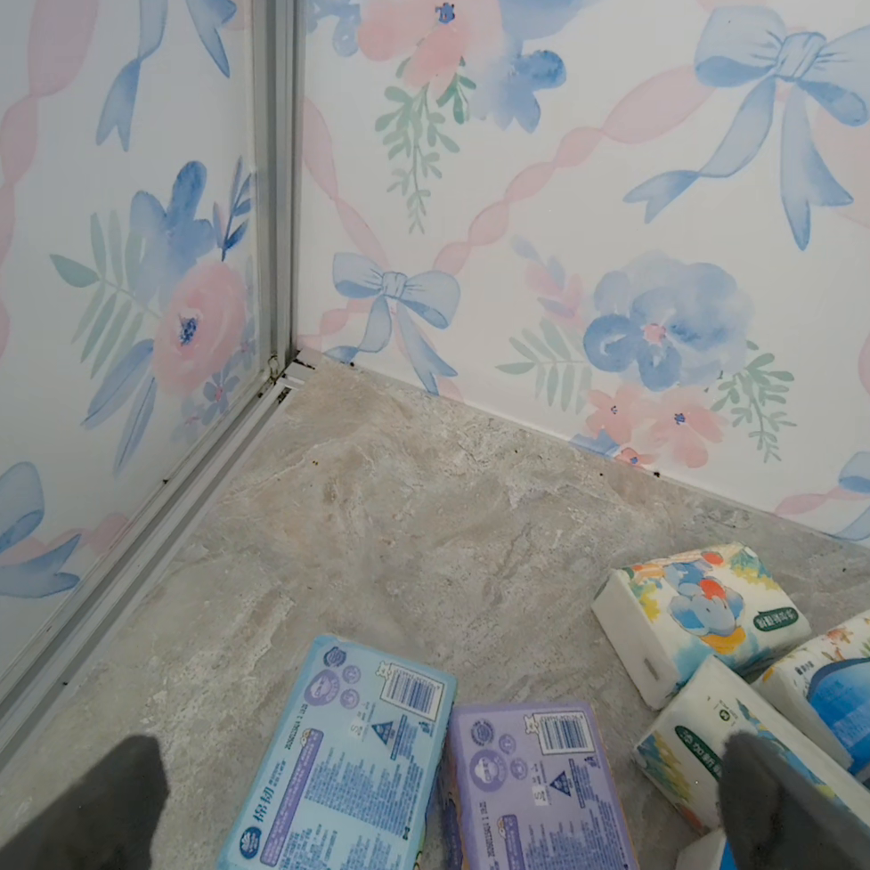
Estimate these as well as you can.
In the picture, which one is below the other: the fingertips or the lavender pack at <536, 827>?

the lavender pack at <536, 827>

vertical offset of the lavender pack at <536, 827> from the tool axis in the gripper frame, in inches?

down: 10.1 inches

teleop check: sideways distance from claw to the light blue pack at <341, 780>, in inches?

left: 2.2 inches

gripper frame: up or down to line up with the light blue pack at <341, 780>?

down

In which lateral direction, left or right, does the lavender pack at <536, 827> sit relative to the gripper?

right

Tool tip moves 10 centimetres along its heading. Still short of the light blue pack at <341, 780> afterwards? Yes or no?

yes

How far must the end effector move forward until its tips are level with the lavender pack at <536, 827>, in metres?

0.142 metres

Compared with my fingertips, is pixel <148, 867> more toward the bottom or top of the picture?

bottom

